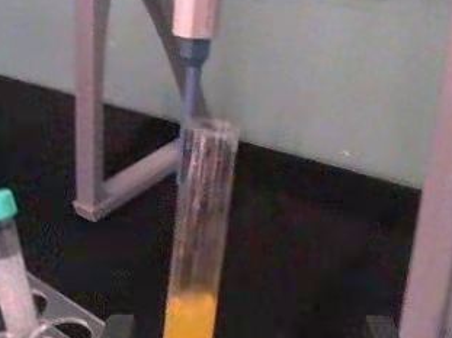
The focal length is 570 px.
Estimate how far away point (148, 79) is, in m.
0.63
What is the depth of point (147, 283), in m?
0.40
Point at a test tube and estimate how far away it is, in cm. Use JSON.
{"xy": [212, 141], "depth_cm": 18.2}
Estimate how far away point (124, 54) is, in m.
0.64
